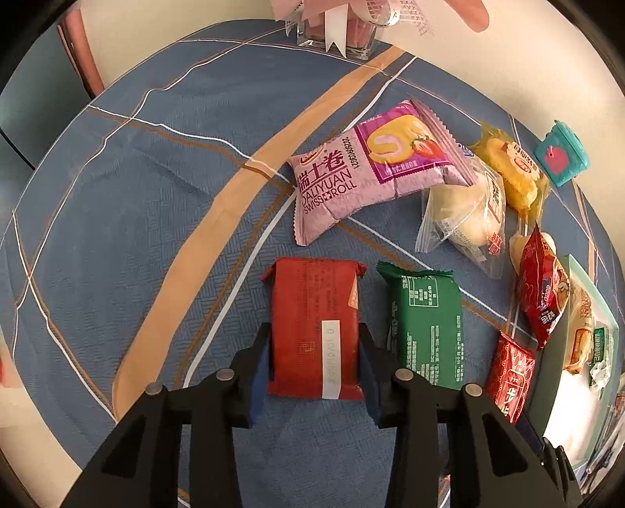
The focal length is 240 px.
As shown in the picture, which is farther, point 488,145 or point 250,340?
point 488,145

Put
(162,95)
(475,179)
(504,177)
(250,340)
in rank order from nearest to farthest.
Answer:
1. (475,179)
2. (250,340)
3. (504,177)
4. (162,95)

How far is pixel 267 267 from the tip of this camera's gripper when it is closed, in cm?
4.4

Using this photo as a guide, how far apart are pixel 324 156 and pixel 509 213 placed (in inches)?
7.61

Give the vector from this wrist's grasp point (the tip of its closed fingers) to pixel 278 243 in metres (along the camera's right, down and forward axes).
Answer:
(-0.019, -0.049, 0.012)

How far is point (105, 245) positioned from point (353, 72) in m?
0.307

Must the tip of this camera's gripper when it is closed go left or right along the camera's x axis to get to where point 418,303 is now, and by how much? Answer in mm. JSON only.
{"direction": "right", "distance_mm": 56}

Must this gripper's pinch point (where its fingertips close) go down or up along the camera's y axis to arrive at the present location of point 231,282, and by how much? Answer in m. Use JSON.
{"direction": "up", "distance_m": 0.026}

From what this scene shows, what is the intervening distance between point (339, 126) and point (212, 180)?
0.372 feet

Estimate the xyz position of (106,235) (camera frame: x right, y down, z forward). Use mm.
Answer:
(-159, -25, 134)

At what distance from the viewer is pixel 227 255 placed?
13.7 centimetres

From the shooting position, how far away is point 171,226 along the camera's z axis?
5.50 inches

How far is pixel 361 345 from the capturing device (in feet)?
0.321

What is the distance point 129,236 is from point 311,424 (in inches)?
6.80

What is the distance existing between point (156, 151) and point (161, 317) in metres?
0.142

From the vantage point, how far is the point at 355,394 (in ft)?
0.309

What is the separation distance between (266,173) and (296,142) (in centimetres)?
3.9

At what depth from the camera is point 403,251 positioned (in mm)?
148

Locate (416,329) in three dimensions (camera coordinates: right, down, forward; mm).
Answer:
(53, 31, 110)

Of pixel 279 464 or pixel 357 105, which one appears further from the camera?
pixel 357 105

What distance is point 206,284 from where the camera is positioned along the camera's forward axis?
0.132 m

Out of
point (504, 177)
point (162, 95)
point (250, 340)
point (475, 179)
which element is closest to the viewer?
point (475, 179)

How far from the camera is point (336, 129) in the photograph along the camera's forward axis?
0.176m

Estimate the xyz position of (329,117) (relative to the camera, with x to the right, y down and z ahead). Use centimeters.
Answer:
(1.6, -13.1, 17.9)

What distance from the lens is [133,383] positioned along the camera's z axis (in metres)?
0.108

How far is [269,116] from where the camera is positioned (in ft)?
0.575

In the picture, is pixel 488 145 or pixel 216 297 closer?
pixel 216 297
